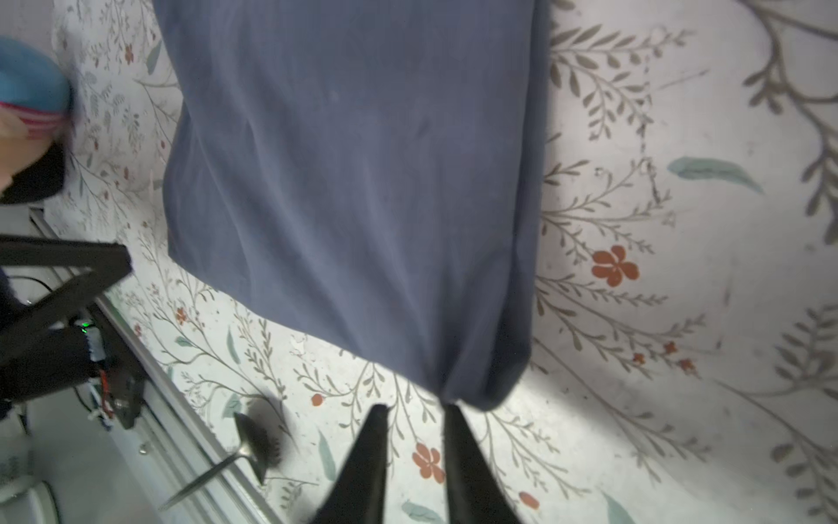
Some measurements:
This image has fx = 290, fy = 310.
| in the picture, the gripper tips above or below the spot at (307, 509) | above |
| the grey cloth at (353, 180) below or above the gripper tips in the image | above |
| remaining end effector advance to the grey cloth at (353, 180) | 8cm |
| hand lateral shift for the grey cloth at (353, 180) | 3cm to the left |
